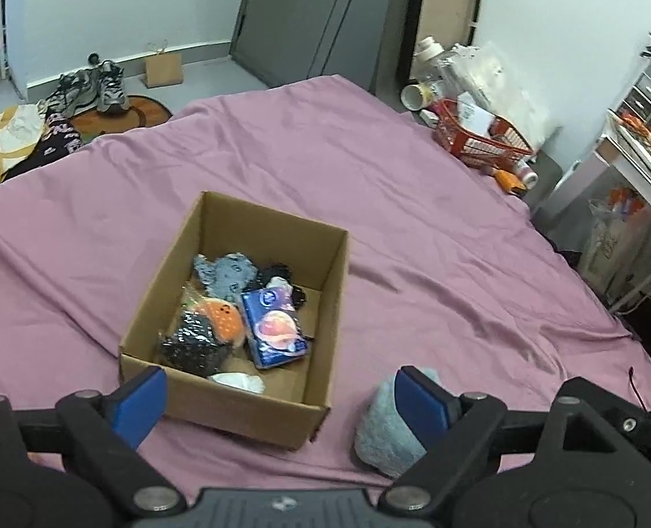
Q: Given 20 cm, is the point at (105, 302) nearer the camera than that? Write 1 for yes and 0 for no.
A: 0
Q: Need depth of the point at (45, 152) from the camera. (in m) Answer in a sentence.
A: From where the picture was taken, the point at (45, 152) is about 0.851 m away.
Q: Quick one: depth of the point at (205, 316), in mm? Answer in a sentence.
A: From where the picture was taken, the point at (205, 316) is about 357 mm away.
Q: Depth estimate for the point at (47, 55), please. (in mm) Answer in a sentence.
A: The point at (47, 55) appears at a camera distance of 1058 mm.
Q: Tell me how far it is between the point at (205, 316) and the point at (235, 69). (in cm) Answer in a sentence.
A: The distance of the point at (205, 316) from the point at (235, 69) is about 156.6 cm.
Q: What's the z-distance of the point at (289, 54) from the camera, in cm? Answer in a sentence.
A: The range from the camera to the point at (289, 54) is 151.4 cm.
